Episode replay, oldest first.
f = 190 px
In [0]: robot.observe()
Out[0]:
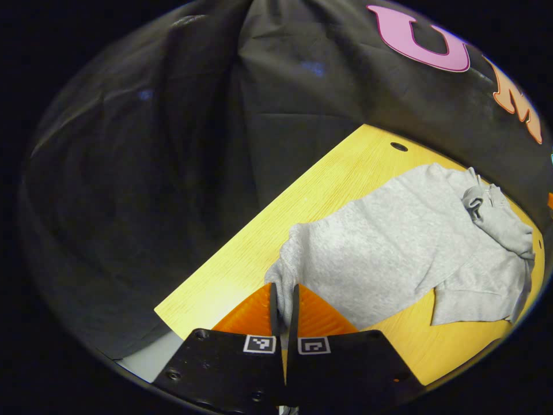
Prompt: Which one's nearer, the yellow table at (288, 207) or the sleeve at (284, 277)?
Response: The sleeve

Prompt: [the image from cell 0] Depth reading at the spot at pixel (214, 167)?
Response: 538 mm

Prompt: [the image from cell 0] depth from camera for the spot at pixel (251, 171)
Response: 731 mm

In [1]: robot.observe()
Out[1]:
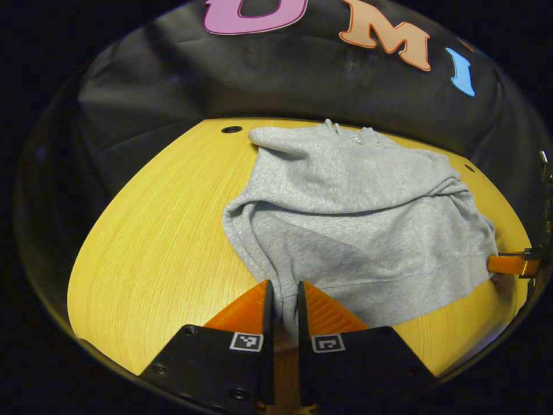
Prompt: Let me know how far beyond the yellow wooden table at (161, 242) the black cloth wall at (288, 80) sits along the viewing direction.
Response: 211 mm

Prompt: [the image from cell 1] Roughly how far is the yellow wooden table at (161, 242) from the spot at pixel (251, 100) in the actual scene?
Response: 476 mm

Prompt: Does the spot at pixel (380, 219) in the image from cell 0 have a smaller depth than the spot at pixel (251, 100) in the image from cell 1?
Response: Yes

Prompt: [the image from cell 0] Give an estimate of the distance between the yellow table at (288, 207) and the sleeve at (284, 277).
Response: 118 mm

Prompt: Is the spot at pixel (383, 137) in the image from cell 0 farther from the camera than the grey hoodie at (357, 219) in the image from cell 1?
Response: Yes

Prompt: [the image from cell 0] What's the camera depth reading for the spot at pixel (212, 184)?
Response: 561 mm

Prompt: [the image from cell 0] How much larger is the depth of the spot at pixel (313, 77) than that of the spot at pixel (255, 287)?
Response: 257 mm

